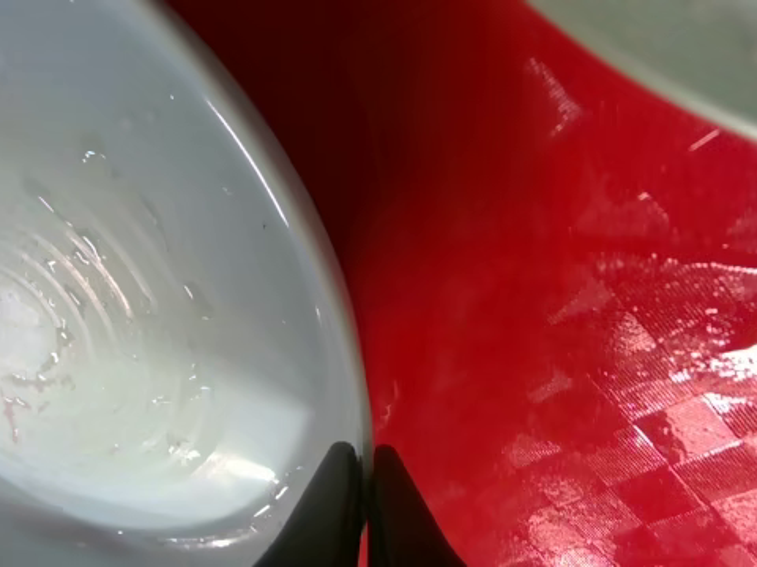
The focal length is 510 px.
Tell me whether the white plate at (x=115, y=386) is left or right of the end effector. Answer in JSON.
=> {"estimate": "left"}
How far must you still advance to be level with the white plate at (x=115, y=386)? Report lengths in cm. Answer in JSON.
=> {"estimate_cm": 2.8}
